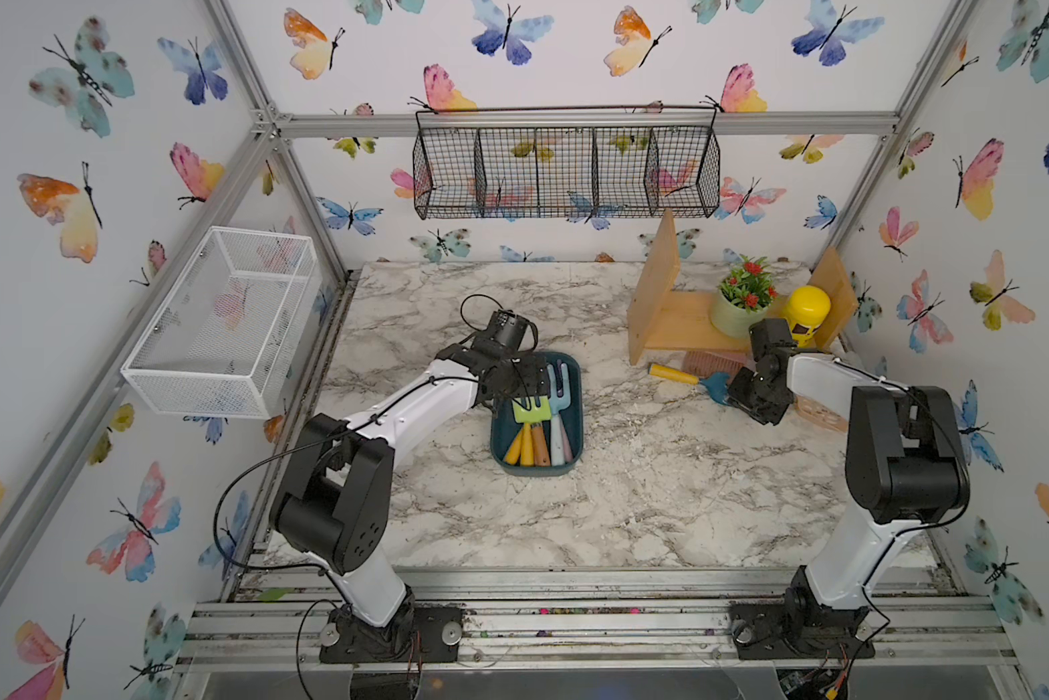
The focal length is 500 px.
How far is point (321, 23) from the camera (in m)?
0.843
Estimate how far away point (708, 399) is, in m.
1.009
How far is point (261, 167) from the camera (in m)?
0.963
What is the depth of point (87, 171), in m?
0.626
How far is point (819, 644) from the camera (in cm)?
69.0
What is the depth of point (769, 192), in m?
1.112
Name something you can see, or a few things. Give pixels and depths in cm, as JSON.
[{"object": "teal claw rake yellow handle", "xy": [527, 434], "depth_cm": 92.0}, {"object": "teal plastic storage box", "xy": [504, 426], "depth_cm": 95.8}]
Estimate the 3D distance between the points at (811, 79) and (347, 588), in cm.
105.2
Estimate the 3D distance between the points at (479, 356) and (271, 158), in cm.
65.7
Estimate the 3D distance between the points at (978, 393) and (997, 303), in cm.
14.9
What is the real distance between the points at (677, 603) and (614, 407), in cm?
35.0
